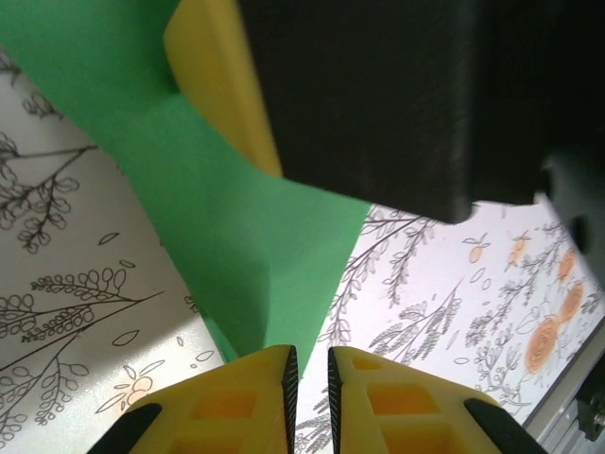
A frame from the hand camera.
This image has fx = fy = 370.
> The spot at pixel (x=96, y=44) — depth?
Around 7.8 cm.
> The spot at pixel (x=568, y=390) — depth?
Around 29.5 cm.
> The spot at pixel (x=173, y=298) — depth?
Around 10.1 cm.
> The spot at pixel (x=325, y=217) — depth?
Around 12.1 cm.
> The spot at pixel (x=241, y=168) — depth?
Around 10.2 cm.
